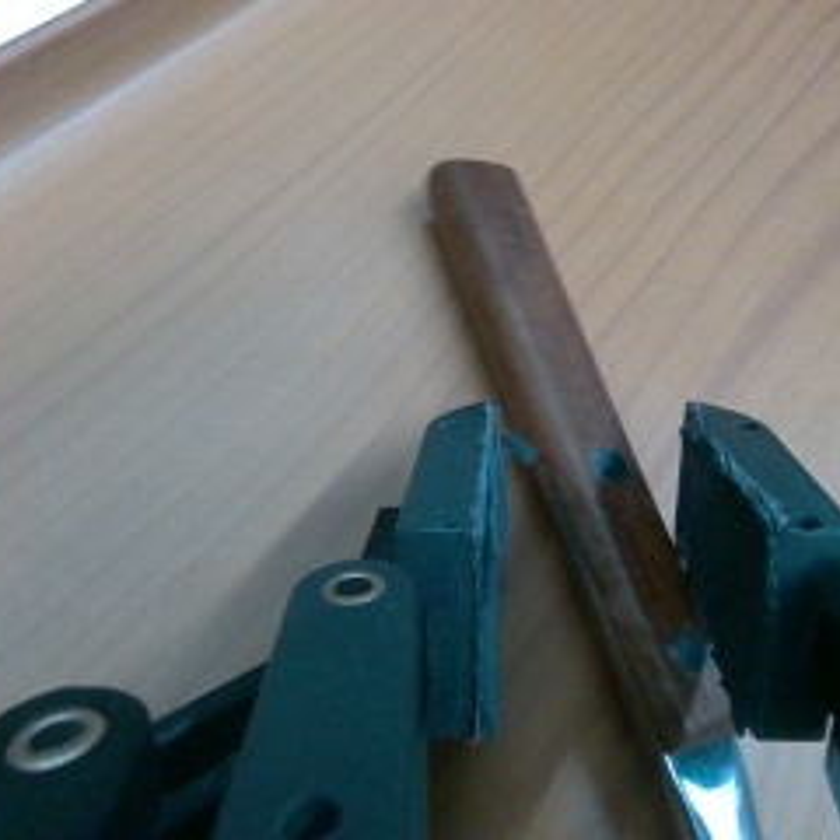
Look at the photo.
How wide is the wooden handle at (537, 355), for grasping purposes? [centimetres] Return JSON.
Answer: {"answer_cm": 1.3}
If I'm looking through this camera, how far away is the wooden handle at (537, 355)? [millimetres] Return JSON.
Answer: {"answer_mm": 102}
